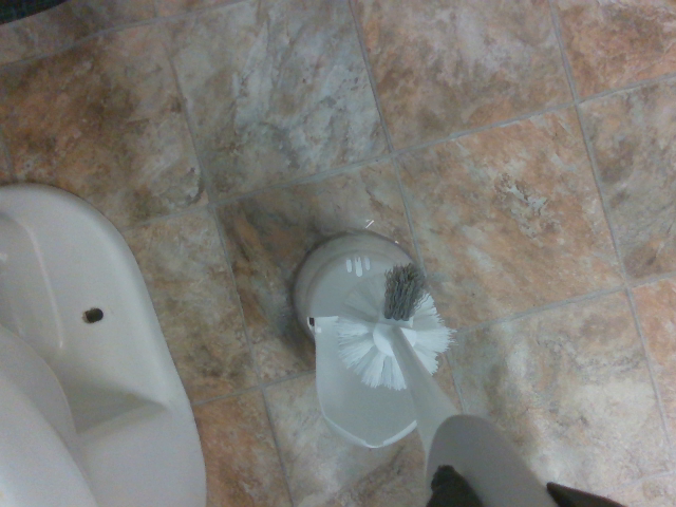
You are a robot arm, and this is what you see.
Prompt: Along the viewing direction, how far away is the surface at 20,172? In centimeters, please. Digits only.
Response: 69.0

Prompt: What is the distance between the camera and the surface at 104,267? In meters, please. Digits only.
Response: 0.668

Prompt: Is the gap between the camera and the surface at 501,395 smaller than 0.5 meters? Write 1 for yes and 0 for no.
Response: 0

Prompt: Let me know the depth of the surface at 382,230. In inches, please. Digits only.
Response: 26.8

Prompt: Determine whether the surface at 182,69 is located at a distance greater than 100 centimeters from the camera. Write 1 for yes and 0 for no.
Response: 0

